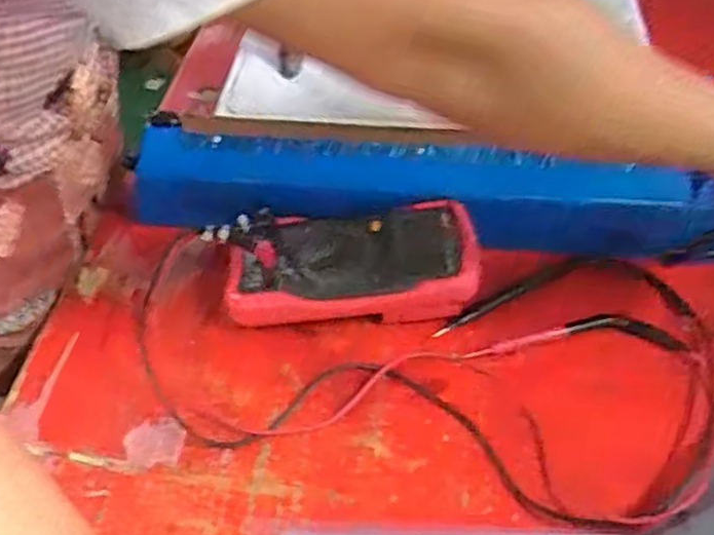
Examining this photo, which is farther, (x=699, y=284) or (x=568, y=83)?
(x=699, y=284)

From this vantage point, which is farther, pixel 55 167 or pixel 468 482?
pixel 55 167

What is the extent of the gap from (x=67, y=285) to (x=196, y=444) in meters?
0.203

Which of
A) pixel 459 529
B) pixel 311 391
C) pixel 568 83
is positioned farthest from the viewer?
pixel 311 391

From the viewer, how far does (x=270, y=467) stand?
50.9 centimetres

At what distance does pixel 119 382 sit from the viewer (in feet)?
1.858

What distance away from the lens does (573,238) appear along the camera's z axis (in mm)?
645

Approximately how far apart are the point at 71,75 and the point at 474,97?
0.345 m

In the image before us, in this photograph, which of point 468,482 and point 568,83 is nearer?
point 568,83

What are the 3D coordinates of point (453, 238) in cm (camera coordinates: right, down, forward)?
(7.8, -2.3, 60.0)

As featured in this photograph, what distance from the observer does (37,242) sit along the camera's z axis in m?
0.572

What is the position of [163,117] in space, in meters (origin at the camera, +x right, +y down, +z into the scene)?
(-0.166, -0.129, 0.636)

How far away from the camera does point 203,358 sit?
0.577 metres

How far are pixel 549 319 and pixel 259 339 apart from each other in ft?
0.758

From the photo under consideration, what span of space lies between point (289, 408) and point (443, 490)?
4.89 inches

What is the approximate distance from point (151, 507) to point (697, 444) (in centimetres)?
38.0

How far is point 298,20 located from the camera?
32.2 cm

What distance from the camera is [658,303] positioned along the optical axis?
60.2cm

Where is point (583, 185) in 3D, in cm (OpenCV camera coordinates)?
(18.4, -6.7, 60.5)

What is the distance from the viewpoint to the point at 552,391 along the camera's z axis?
55.9 centimetres

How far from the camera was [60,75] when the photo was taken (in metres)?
0.537

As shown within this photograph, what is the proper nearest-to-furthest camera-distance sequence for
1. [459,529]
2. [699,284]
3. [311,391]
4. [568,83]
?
1. [568,83]
2. [459,529]
3. [311,391]
4. [699,284]

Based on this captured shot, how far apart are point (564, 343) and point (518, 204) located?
0.400ft
